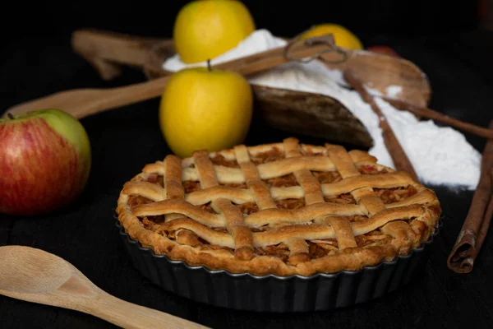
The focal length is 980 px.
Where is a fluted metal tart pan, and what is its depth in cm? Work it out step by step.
Position in the image: (276, 285)
Edges: (133, 263), (407, 283)
Apparent span = √((407 - 133)² + (283 - 263)²) = 275 px
True span ≈ 17.6 cm
Depth = focal length · true span / apparent span = 980 · 17.6 / 275 = 62.7 cm
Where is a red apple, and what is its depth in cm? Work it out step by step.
Position in the image: (384, 50)
Edges: (368, 47), (400, 56)
Apparent span = √((400 - 368)² + (56 - 47)²) = 33 px
True span ≈ 3.7 cm
Depth = focal length · true span / apparent span = 980 · 3.7 / 33 = 109.9 cm
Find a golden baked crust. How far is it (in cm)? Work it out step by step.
Position in the image: (277, 210)
Edges: (119, 207), (440, 212)
Apparent span = √((440 - 119)² + (212 - 207)²) = 321 px
True span ≈ 21.8 cm
Depth = focal length · true span / apparent span = 980 · 21.8 / 321 = 66.6 cm
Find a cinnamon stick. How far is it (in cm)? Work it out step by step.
Position in the image: (384, 127)
Edges: (348, 69), (416, 181)
Apparent span = √((416 - 348)² + (181 - 69)²) = 131 px
True span ≈ 10.8 cm
Depth = focal length · true span / apparent span = 980 · 10.8 / 131 = 80.8 cm
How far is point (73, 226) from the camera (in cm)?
74.1
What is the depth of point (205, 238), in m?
0.64
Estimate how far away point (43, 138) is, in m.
0.73
